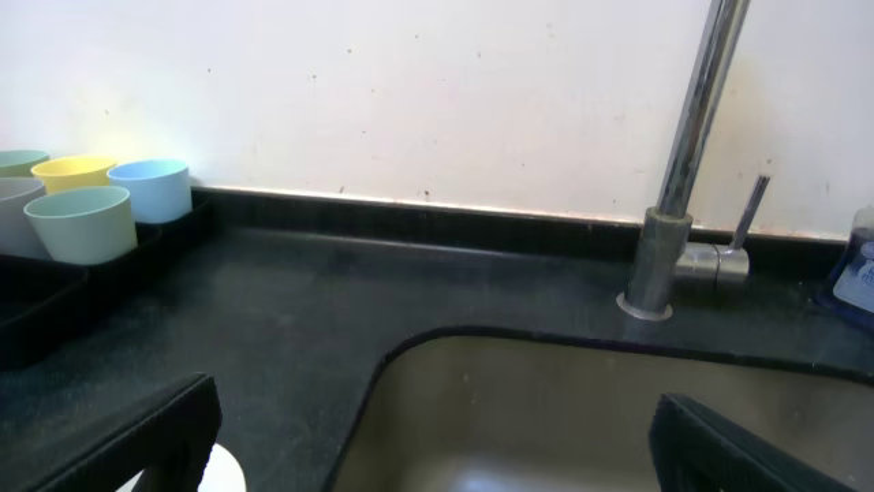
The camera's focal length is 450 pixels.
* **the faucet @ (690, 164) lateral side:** right
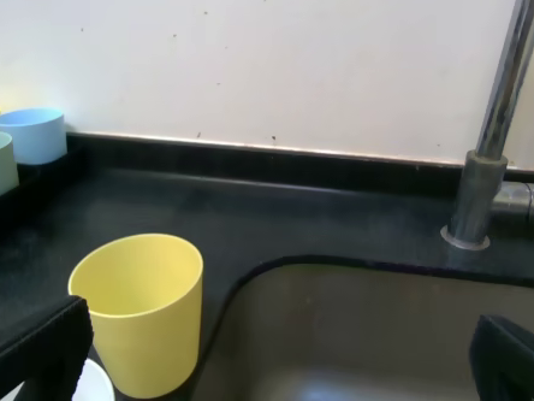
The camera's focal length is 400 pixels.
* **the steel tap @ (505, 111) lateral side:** right
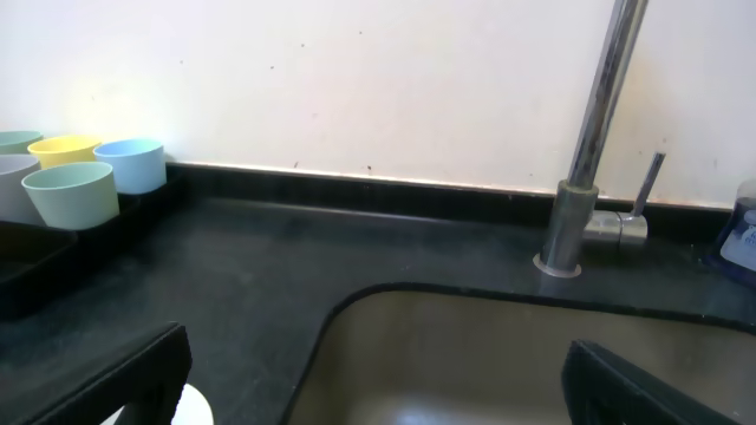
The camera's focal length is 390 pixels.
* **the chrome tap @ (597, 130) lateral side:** right
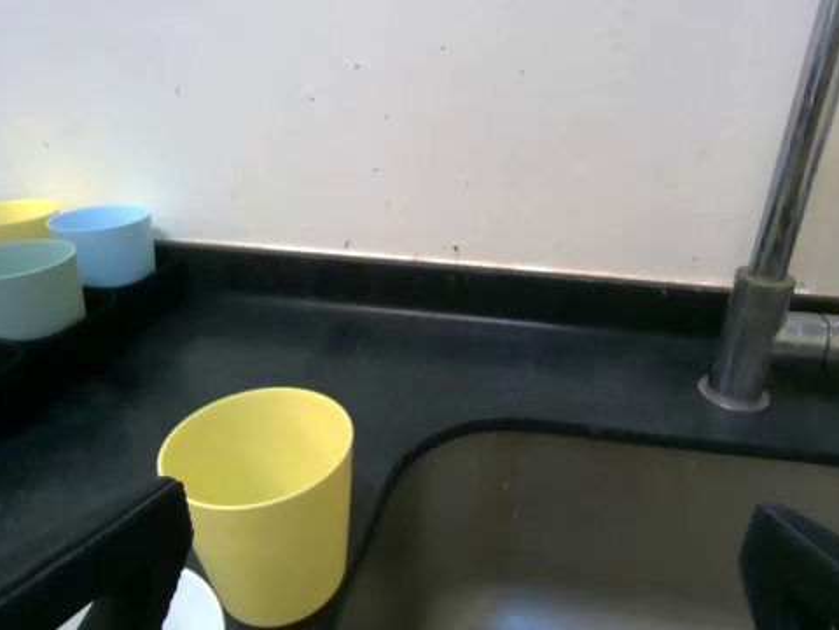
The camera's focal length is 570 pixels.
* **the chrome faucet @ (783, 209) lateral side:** right
